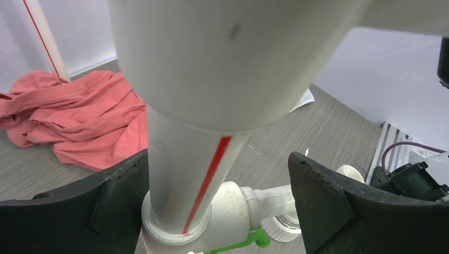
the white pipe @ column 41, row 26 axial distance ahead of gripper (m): 0.279
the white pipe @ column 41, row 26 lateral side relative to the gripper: left
